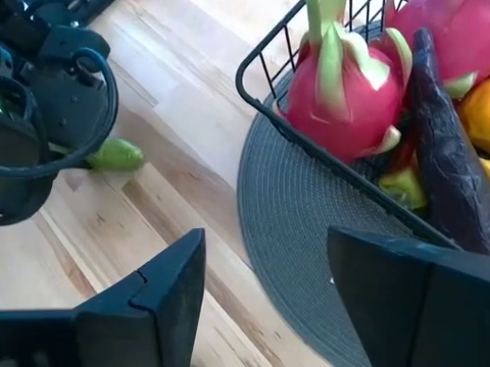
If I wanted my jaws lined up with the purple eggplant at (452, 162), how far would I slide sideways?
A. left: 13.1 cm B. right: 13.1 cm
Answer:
B.
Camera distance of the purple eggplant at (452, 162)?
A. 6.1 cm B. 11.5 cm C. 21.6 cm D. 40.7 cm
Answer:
C.
